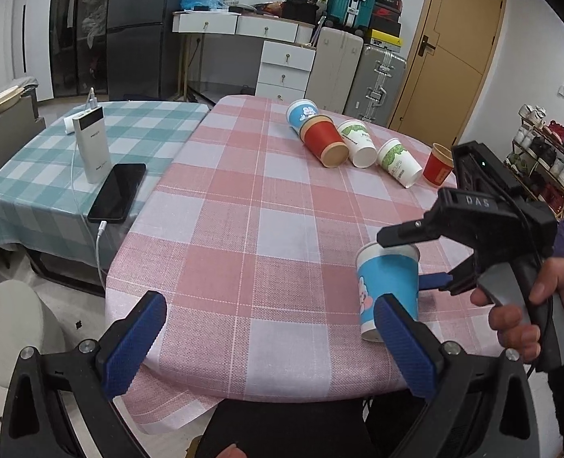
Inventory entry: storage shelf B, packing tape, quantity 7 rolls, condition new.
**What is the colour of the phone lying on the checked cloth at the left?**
Black

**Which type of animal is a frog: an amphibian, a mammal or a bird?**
A frog is an amphibian.

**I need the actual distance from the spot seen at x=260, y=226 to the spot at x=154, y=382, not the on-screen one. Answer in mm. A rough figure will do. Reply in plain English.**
distance from the spot seen at x=260, y=226 to the spot at x=154, y=382 is roughly 233 millimeters

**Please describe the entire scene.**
A table covered with a pink and white checked cloth holds several paper cups, and a hand at the right holds a black device beside a blue one. To the left is a surface with a green and white checked cloth, on which a phone and a white box rest. Suitcases, white drawers and a wooden door are visible in the background.

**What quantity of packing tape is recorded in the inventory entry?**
7 rolls

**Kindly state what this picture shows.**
The picture shows an indoor room in which a hand-held black device is positioned near a cup on a cloth-covered table.

